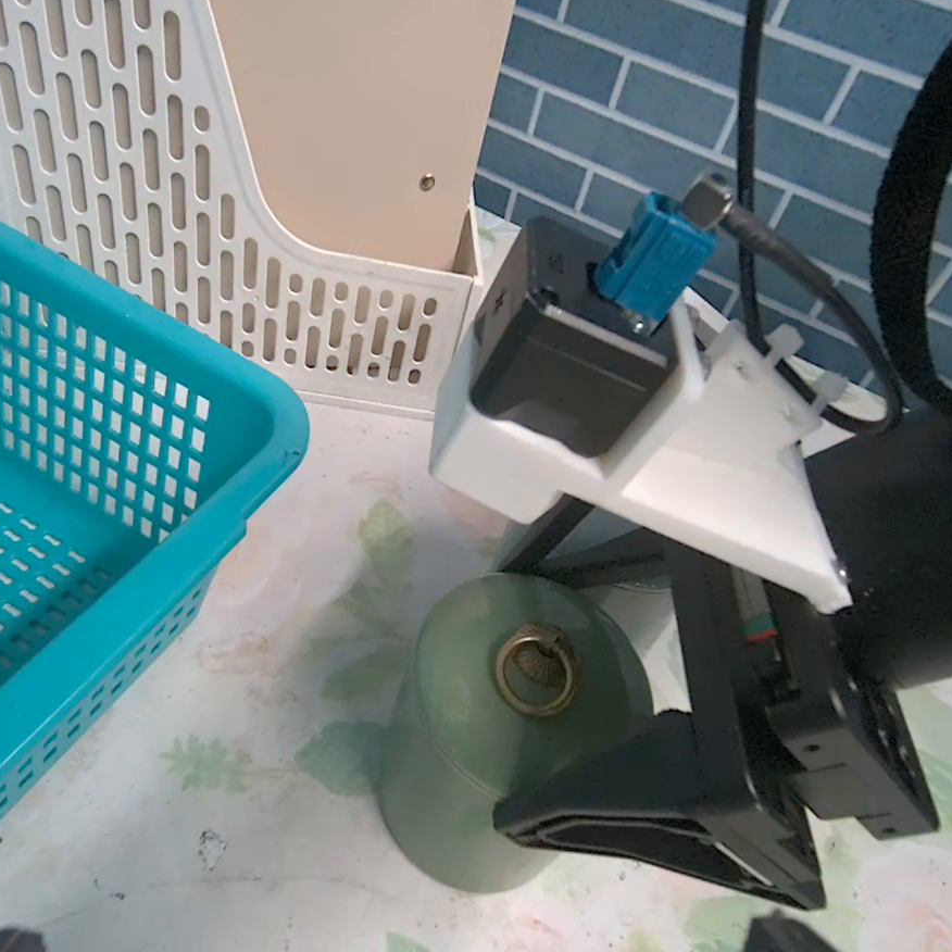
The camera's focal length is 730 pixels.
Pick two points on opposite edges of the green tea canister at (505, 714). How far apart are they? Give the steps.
True size ≈ 11.2 cm
Opposite edges: (408, 860), (584, 597)
Apparent size = √((584 − 408)² + (860 − 597)²) = 316 px
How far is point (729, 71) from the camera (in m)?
0.545
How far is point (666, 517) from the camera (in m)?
0.141
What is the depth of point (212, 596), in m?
0.336
